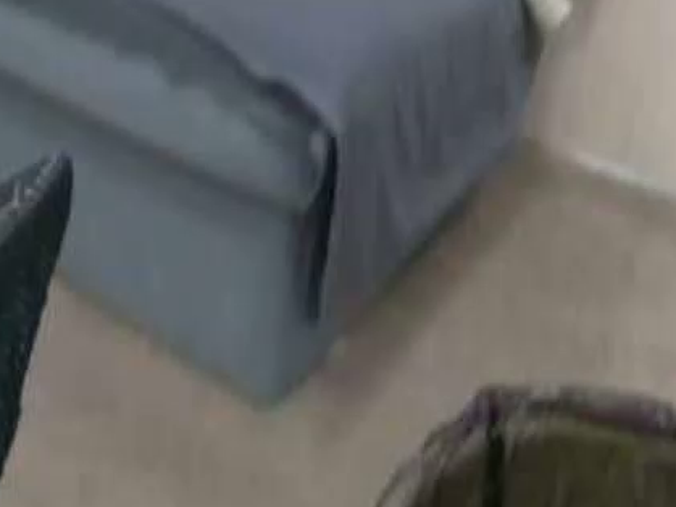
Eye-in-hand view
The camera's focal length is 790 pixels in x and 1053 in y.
(1) what depth is the spot at pixel [492, 410] at
(in centimetres) Digits only.
Solution: 36.9
(2) What distance is the spot at pixel [652, 92] from the camera at (centimetres)? Digits only.
Solution: 123.0
(3) Estimate the distance that separates the spot at pixel [492, 410] and the spot at pixel [168, 155]. (in centimetres) Digits only.
Solution: 41.0
(4) Say the depth of the spot at pixel [363, 149]. (in centimetres) Digits only.
Solution: 64.3
(5) how far away is the spot at pixel [255, 83] from the camera in this shot
(in centimetres) Digits only.
Solution: 62.8
(6) Give an estimate of the distance between the spot at pixel [618, 178] and the spot at pixel [255, 83]. (in centimetres) Digits only.
Solution: 84.0
